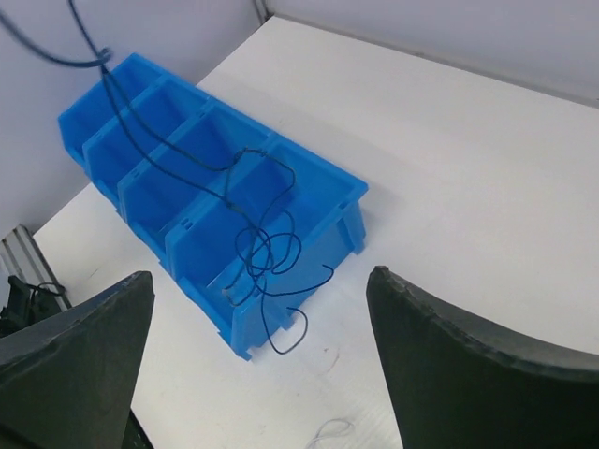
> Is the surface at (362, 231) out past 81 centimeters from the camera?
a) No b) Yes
a
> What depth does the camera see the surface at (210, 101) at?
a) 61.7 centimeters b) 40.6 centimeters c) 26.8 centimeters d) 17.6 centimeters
a
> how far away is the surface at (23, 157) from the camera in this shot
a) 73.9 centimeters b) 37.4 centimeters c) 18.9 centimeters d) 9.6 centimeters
a
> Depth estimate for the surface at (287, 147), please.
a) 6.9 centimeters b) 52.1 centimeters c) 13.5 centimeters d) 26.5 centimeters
b
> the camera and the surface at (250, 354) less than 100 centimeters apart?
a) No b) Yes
b
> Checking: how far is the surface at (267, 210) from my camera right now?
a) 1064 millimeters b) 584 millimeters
b
